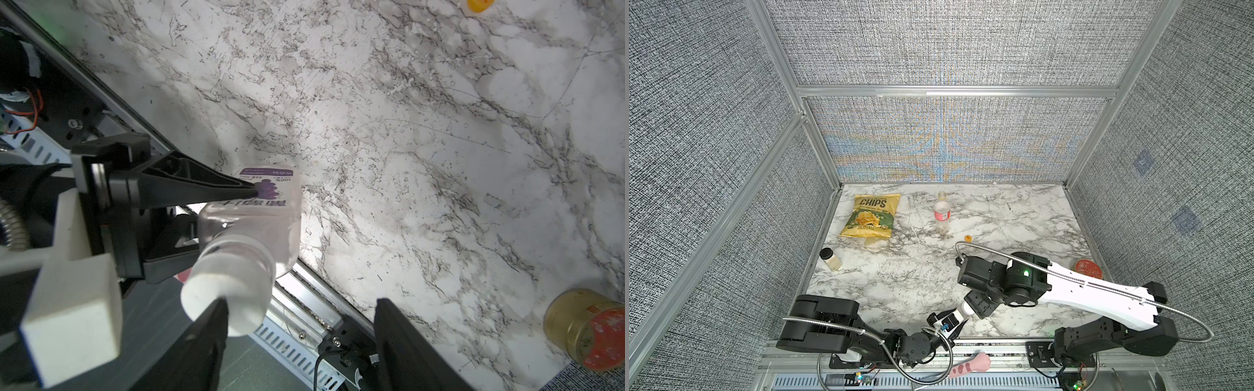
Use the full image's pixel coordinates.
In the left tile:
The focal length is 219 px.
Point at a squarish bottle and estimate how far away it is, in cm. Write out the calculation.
Pixel: (257, 217)
Opposite edges: (198, 237), (296, 260)
Size in the image = √((296 − 198)² + (260 − 237)²) = 101 px
Physical size ≈ 7.6 cm
Distance = focal length × physical size / size in the image = 219 × 7.6 / 101 = 16.5 cm
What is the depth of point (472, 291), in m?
0.329
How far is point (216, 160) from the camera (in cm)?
28.3
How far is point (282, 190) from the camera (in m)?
0.192
